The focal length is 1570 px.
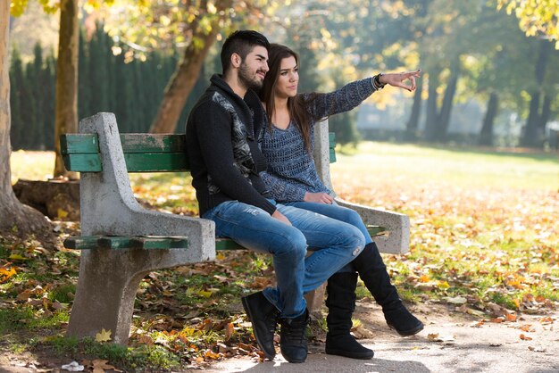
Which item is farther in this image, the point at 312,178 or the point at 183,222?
the point at 312,178

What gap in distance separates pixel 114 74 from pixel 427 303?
33.0 meters

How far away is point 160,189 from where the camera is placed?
23292 mm

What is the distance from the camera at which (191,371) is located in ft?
24.2

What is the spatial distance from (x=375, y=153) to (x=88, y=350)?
5388cm

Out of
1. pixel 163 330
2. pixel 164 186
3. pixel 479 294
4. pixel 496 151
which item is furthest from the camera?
pixel 496 151

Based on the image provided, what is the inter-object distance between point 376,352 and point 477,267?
17.2 ft

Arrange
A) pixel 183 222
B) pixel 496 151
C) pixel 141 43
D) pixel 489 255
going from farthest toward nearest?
pixel 496 151 → pixel 141 43 → pixel 489 255 → pixel 183 222

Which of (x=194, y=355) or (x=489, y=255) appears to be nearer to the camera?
(x=194, y=355)

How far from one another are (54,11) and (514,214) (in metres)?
6.74

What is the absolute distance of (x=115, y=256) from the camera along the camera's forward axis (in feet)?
25.0

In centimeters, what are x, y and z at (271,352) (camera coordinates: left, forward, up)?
(4, 773, -81)

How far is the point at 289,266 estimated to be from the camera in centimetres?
744

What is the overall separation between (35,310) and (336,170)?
92.7 ft

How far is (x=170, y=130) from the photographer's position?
93.2 feet

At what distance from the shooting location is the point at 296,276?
296 inches

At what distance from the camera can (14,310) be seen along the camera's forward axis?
8696mm

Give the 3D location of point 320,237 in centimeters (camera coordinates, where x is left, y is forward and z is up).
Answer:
(-20, 776, -25)

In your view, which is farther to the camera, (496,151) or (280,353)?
(496,151)

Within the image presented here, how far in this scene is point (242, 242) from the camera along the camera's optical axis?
7548mm

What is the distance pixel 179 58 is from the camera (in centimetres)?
4663

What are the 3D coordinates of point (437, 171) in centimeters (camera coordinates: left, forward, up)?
(-410, 4091, 38)

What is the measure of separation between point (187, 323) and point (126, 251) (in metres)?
1.54
